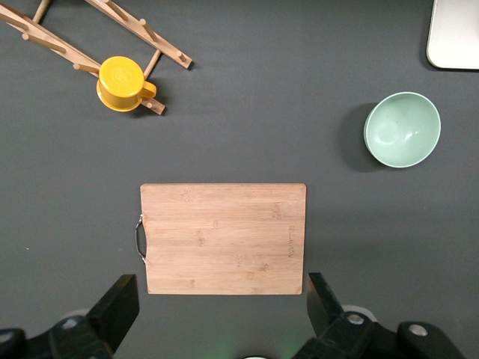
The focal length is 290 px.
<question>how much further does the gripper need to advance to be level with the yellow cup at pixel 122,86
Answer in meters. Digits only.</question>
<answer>0.311</answer>
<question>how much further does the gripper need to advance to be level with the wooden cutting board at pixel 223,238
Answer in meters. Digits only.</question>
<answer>0.430</answer>
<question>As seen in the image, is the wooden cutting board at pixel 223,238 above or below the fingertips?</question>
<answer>Above.</answer>
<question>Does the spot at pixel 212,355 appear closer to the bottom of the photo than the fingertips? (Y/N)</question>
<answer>Y.</answer>
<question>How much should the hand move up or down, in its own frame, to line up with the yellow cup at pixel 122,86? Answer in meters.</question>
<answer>0.189 up</answer>
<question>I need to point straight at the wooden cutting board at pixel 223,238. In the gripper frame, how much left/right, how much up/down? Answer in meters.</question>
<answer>0.029 left, 0.092 down</answer>
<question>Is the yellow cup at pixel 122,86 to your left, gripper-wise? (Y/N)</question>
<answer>Y.</answer>
